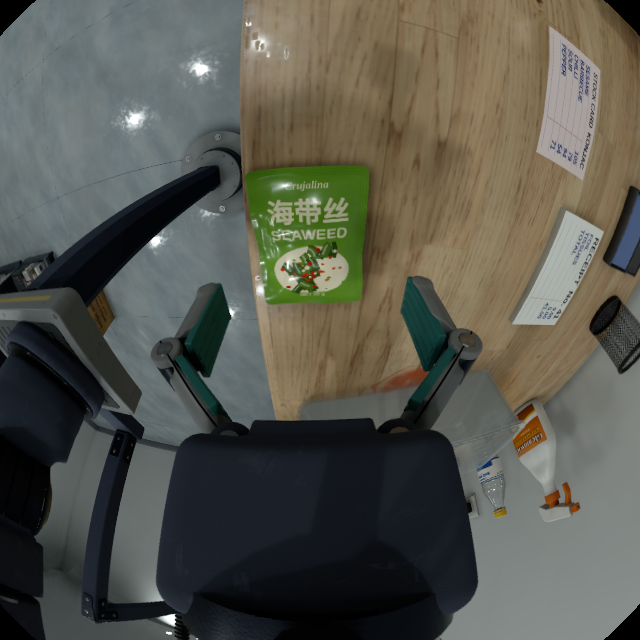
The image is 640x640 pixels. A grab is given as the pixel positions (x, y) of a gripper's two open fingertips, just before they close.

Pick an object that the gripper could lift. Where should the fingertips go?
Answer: [[249, 244], [371, 239]]

